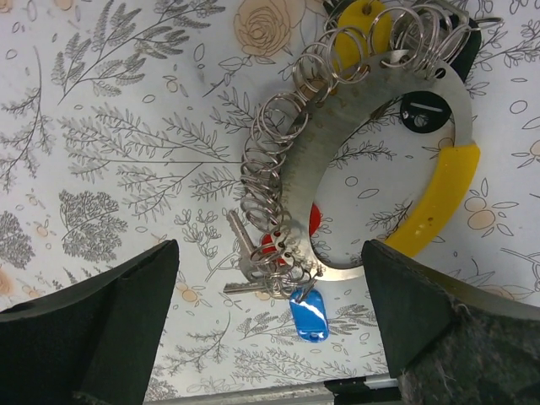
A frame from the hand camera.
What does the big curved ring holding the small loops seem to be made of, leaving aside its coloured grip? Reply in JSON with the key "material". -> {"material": "metal"}
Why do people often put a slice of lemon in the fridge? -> It can help freshen the air inside and cover up bad smells.
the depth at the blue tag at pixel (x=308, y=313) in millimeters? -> 218 mm
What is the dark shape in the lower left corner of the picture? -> It looks like one of the gripper's fingers.
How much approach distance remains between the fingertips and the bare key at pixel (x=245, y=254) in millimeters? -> 31 mm
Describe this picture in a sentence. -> A large key ring with many small split rings, some keys and colourful tags lies on a surface with a floral and leaf pattern, with dark gripper fingers at the lower corners.
